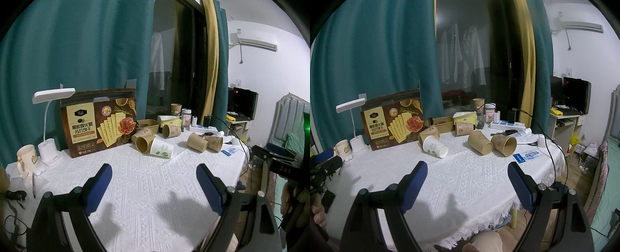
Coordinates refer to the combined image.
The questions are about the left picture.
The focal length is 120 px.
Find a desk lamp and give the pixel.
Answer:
(52, 93)

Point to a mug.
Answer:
[25,157]

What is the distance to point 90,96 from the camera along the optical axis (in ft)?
1.271

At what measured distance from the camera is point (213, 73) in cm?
93.7

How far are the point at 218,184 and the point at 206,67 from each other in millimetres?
1280

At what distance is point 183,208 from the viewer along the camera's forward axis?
0.820ft

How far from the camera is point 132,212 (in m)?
0.237

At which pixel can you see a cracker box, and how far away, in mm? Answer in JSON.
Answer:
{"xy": [97, 121], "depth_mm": 435}

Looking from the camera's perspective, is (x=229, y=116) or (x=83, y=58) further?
(x=229, y=116)

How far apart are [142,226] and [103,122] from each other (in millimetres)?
395

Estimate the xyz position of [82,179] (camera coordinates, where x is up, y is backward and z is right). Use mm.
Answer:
(-152, -312, -229)

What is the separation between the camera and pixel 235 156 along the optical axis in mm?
468

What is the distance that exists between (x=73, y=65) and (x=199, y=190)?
672 mm

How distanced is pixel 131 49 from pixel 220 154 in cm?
66.8

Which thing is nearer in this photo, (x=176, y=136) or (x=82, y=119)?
(x=82, y=119)

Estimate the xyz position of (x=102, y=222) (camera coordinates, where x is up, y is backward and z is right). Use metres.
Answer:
(-0.206, -0.194, -0.116)

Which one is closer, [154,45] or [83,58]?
[83,58]

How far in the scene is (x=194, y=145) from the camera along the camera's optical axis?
0.504m

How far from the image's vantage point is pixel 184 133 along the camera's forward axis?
0.704 m

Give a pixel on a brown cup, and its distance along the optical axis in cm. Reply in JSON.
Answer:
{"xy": [144, 142], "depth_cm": 51.0}

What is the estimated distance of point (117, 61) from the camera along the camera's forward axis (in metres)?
0.508
